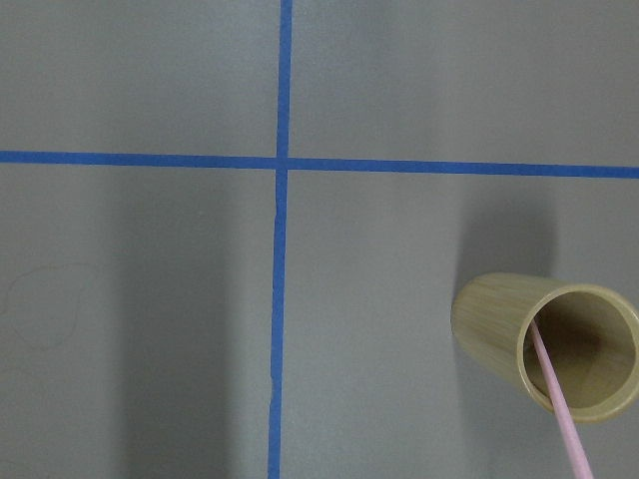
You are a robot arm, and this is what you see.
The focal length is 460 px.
<question>Would you say the surface at <332, 404> sits under 0.3 m away from the camera?
[A] Yes
[B] No</question>
<answer>B</answer>
<question>Using depth, how far is the surface at <313, 445> from the surface at <126, 212>?
[A] 0.116 m
[B] 0.254 m
[C] 0.555 m
[D] 0.053 m</question>
<answer>B</answer>
<question>Depth to the surface at <490, 461>, please.
[A] 0.765 m
[B] 0.398 m</question>
<answer>B</answer>
<question>What's the camera's distance to the surface at <313, 445>?
[A] 0.393 m
[B] 0.178 m
[C] 0.120 m
[D] 0.264 m</question>
<answer>A</answer>
<question>How far is the surface at <267, 278> from me, looking through this camera?
[A] 0.769 m
[B] 0.393 m</question>
<answer>B</answer>
